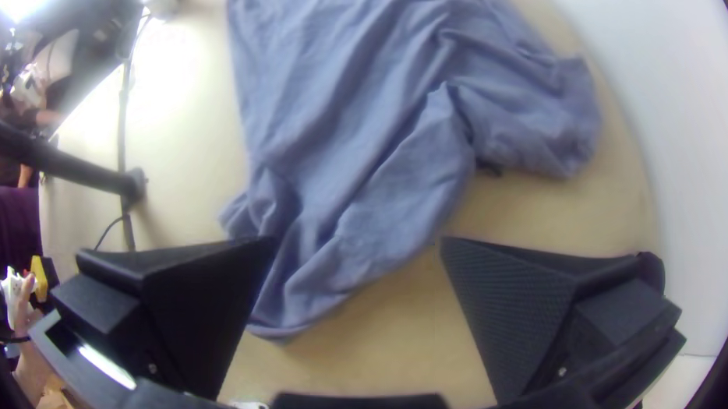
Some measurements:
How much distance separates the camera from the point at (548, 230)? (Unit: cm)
roughly 25.3 centimeters
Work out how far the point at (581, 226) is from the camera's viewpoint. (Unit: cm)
roughly 25.4 centimeters
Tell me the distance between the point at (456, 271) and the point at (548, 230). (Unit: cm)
roughly 23.0 centimeters
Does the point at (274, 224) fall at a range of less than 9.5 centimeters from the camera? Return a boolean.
false
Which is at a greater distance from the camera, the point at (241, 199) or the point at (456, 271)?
the point at (241, 199)
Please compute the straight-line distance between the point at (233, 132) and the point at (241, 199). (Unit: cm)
roughly 7.7 centimeters
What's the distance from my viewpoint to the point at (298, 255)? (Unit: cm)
roughly 23.8 centimeters
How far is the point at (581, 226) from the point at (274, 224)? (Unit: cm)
roughly 35.3 centimeters
